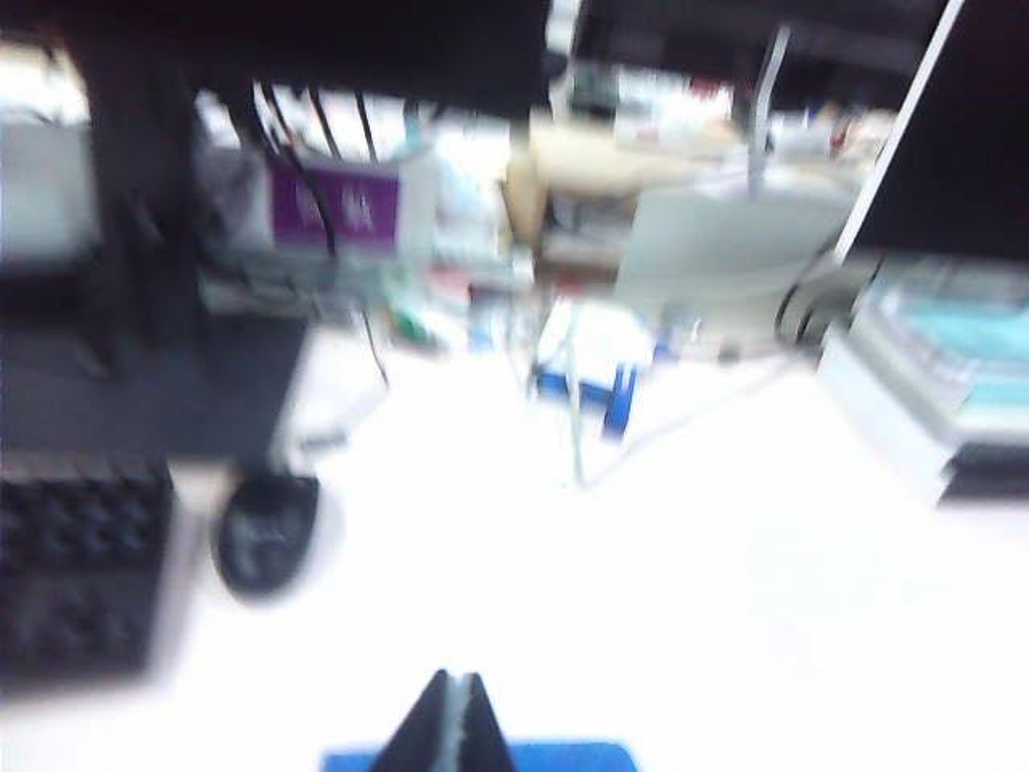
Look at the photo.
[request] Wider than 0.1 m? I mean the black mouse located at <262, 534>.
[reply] no
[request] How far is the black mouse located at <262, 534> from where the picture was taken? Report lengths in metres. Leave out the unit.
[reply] 0.445
